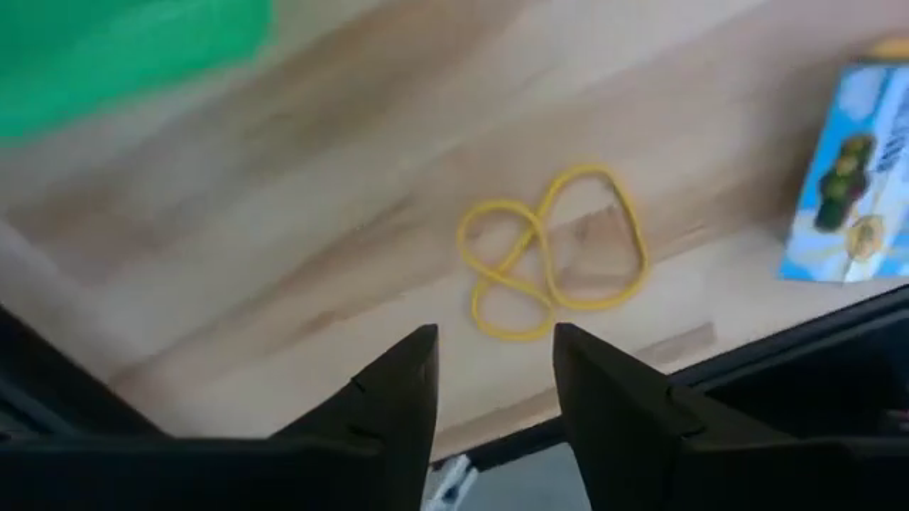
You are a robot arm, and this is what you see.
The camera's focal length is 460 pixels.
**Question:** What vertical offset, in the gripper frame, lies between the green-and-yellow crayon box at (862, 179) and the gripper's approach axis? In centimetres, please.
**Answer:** up by 3.1 centimetres

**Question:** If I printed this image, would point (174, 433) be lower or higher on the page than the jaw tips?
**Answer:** lower

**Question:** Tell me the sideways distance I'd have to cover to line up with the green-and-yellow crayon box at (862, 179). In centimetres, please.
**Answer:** right by 11.4 centimetres

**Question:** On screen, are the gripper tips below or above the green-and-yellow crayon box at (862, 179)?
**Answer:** below

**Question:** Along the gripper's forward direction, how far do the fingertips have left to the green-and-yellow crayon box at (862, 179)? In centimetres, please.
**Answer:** approx. 4.4 centimetres

